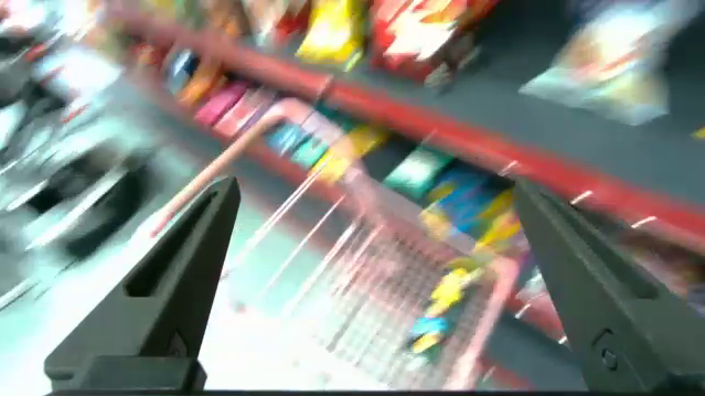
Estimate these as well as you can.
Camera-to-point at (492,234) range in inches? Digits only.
36.6

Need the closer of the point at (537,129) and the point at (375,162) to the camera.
point at (537,129)

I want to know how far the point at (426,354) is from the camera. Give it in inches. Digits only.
25.4

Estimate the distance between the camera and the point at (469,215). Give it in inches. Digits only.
38.1

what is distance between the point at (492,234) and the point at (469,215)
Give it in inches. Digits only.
3.1

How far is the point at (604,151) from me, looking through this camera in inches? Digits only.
20.9

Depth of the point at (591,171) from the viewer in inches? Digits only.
20.0

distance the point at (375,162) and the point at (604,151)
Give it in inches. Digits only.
28.1

